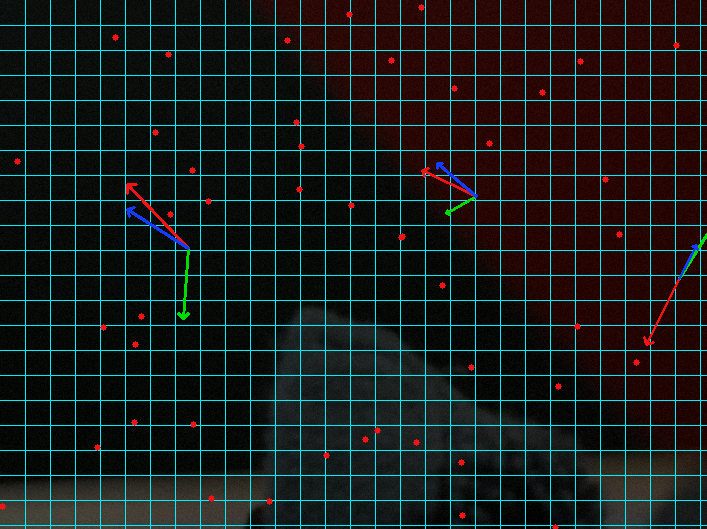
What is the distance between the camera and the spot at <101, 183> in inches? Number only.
32.0
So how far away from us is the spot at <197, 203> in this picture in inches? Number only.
31.8
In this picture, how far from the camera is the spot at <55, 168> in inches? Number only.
32.1
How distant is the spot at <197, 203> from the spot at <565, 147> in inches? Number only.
10.5
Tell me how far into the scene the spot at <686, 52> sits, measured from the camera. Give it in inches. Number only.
25.6
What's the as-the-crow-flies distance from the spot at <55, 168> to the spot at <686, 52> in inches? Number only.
17.3
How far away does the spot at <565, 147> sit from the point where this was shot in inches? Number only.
27.5
